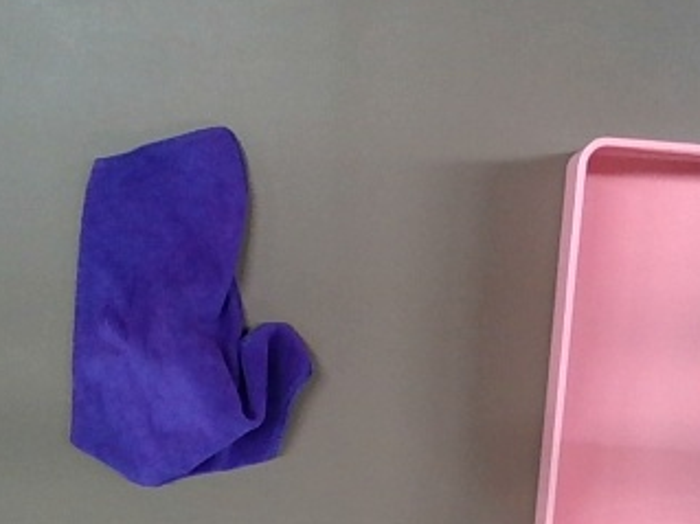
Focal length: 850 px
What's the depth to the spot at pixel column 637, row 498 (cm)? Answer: Approx. 56.6cm.
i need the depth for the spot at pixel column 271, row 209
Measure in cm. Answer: Approx. 56.3cm.
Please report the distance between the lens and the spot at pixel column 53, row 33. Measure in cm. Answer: Approx. 55.8cm.
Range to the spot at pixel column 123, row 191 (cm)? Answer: Approx. 56.8cm.
